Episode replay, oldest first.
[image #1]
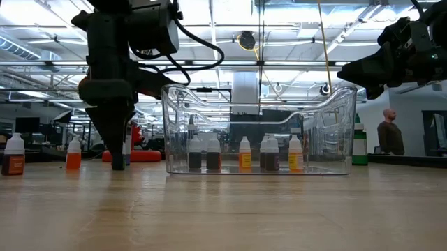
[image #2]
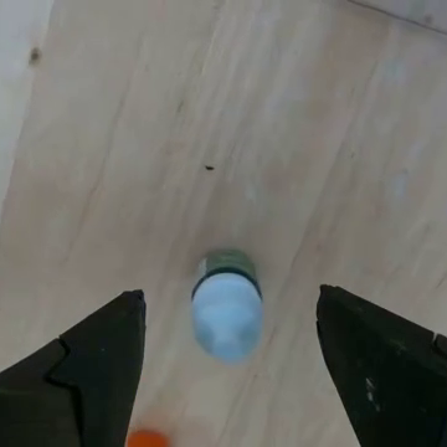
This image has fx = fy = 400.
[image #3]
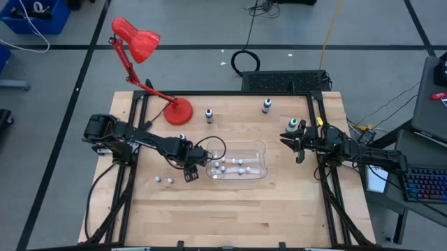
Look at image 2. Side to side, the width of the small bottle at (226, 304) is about 17 millimeters.
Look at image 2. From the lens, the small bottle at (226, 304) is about 93 millimeters away.
